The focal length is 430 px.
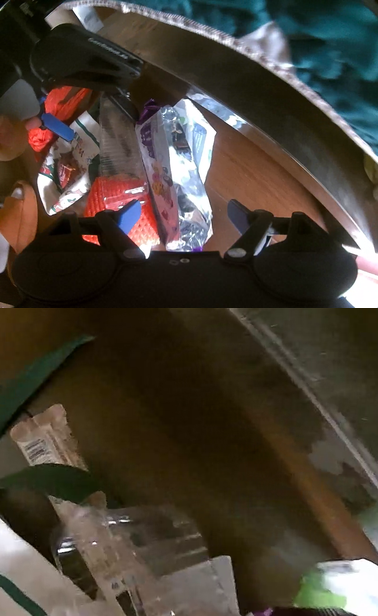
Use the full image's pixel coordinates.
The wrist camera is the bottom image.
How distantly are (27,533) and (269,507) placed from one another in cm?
12.8

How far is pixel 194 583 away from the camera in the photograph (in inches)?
8.51

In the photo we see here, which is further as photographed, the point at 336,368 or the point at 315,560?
the point at 315,560

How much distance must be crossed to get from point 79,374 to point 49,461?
4.7 centimetres

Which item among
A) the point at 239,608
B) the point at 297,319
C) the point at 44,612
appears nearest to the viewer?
the point at 297,319

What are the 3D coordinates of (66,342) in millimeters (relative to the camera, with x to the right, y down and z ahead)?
(-61, -63, 212)

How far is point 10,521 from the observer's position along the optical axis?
0.196m

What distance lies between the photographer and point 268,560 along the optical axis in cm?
23.6

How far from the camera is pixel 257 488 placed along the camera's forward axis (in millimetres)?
234

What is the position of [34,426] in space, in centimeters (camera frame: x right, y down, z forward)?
(-7.4, -1.9, 20.3)

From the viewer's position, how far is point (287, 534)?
0.779 feet

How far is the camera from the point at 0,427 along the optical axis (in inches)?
7.85

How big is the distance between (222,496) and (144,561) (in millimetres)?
56

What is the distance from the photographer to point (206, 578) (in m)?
0.222

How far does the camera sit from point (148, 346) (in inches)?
8.70

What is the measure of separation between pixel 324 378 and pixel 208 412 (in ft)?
0.358

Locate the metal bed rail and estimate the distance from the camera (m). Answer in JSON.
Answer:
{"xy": [374, 490], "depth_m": 0.132}

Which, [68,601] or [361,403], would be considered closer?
[361,403]
